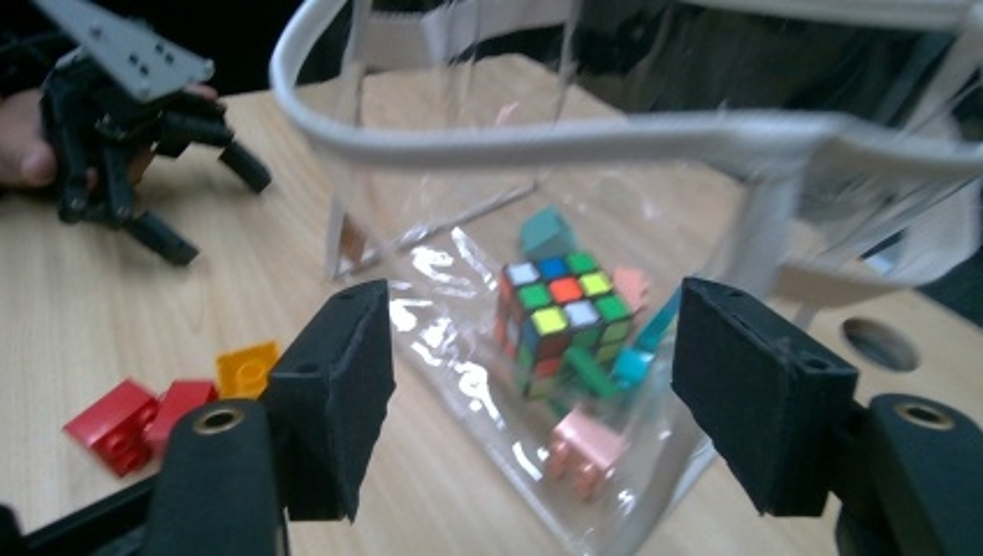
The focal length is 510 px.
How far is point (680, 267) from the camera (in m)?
0.39
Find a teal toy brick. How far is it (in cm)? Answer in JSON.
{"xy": [548, 239], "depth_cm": 36.2}
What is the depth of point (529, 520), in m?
0.24
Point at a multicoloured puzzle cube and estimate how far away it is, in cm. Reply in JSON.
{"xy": [562, 304], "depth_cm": 26.8}
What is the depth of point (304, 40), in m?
0.15
